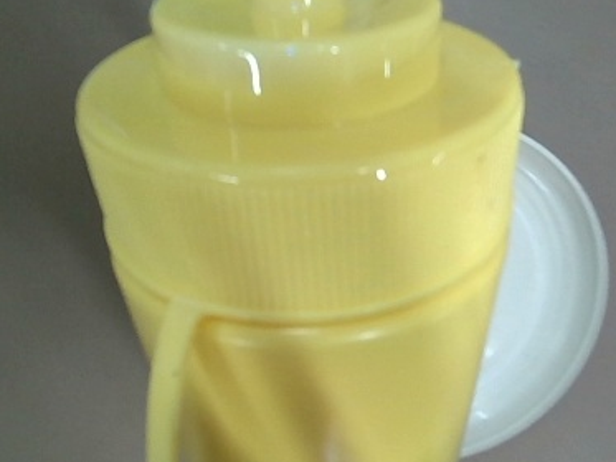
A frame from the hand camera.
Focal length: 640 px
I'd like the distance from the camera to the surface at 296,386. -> 0.097 m.
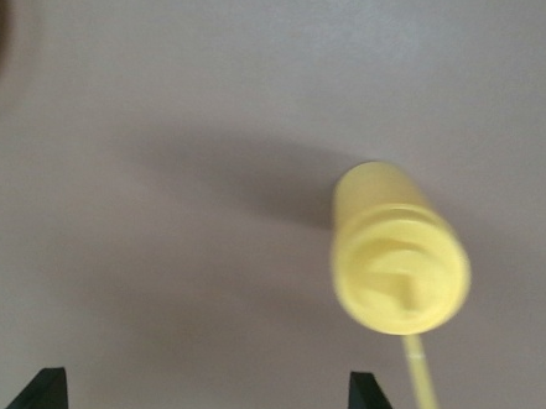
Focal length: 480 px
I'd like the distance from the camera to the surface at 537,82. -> 0.360 m.
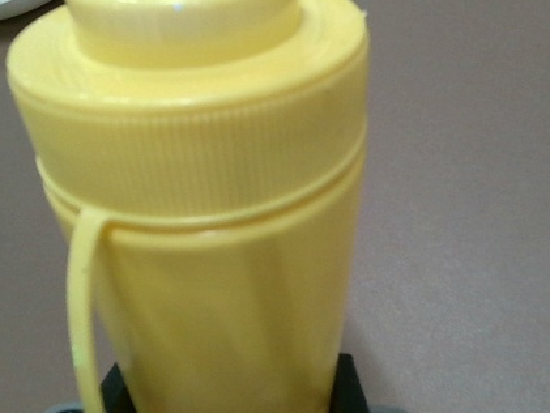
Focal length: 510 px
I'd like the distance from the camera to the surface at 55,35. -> 0.088 m.
